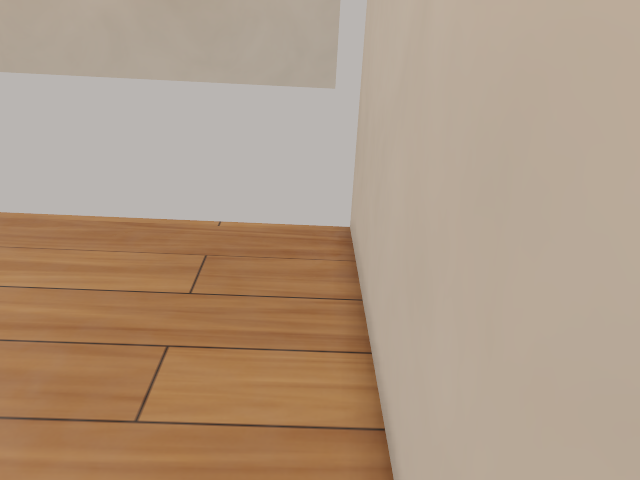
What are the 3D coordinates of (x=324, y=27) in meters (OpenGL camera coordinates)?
(0.023, 1.089, -2.909)

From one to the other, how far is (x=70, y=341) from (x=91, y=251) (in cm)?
28.3

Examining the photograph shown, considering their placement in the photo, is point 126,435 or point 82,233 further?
point 82,233

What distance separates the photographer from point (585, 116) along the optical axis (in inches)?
7.58

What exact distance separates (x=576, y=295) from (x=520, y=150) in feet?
0.27

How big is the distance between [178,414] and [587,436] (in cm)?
48.9

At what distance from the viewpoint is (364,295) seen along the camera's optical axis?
32.57 inches

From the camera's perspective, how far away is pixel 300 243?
1.04 m

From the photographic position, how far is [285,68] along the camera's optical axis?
117.45 inches

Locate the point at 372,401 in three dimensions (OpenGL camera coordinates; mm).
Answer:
(58, -179, -631)

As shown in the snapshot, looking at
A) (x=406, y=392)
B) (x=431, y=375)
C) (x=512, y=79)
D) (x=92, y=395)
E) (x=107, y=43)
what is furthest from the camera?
(x=107, y=43)

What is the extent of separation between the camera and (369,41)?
904 millimetres

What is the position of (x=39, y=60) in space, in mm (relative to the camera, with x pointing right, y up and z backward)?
(-1458, 933, -2951)

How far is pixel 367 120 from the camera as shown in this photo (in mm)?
885

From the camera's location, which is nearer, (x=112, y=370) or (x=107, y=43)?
(x=112, y=370)

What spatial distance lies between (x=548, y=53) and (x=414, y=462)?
1.077ft

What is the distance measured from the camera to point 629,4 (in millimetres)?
169

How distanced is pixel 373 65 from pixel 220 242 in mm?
413

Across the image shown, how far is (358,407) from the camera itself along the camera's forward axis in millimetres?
620

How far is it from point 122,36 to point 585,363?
10.280 feet

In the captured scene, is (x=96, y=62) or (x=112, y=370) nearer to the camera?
(x=112, y=370)

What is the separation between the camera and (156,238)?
1.03 meters

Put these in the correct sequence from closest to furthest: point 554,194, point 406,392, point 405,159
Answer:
point 554,194, point 406,392, point 405,159
